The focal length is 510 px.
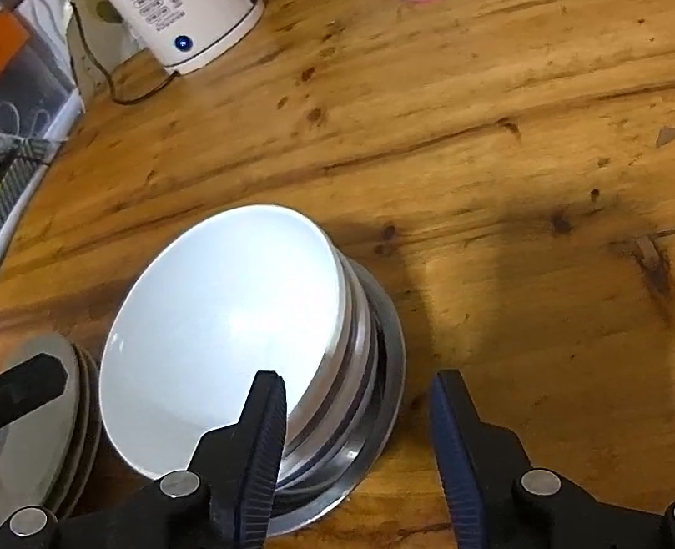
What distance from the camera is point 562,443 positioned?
0.17m

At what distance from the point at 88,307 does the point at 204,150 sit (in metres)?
0.16

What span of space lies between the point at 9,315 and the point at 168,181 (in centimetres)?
23.3

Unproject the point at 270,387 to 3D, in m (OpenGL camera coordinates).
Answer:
(-0.015, -0.025, -0.112)

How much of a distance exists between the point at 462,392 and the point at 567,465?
0.10 m

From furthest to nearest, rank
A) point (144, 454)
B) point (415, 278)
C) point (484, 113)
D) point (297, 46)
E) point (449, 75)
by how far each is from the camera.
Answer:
point (297, 46) → point (449, 75) → point (484, 113) → point (415, 278) → point (144, 454)

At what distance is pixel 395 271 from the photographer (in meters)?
0.25

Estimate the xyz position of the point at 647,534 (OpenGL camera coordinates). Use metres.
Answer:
(0.050, -0.044, -0.065)

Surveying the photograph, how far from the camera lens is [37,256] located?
1.588 feet

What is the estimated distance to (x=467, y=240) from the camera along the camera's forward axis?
0.24m

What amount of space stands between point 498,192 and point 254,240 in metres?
0.13

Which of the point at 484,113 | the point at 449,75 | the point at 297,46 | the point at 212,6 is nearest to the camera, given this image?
the point at 484,113

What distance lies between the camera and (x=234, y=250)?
0.21m

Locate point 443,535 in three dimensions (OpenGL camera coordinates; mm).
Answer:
(40, -100, -175)

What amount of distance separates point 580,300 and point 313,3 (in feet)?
1.44

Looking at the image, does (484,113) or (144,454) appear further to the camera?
(484,113)

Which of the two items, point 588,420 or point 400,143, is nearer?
point 588,420

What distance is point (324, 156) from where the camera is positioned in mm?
332

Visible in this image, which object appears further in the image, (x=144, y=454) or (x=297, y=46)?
(x=297, y=46)

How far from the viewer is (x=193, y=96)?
49.6 cm

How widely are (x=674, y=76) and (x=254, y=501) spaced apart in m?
0.29

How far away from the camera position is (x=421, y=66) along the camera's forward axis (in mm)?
338

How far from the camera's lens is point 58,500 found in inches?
9.63
